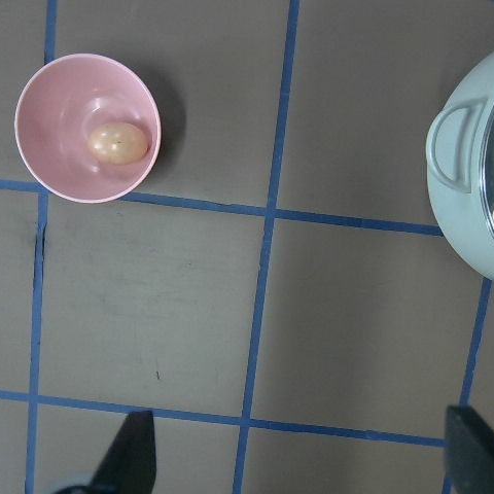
Question for the scene: gripper goes 500 millimeters ahead in its facing direction — is the egg still beyond it? (Y/N)
N
Left/right offset of the egg with respect to the end effector? Tell me briefly.
Approximately 150 millimeters left.
vertical offset, wrist-cam image, gripper line to the egg
Tell me briefly.
Should be 126 millimeters up.
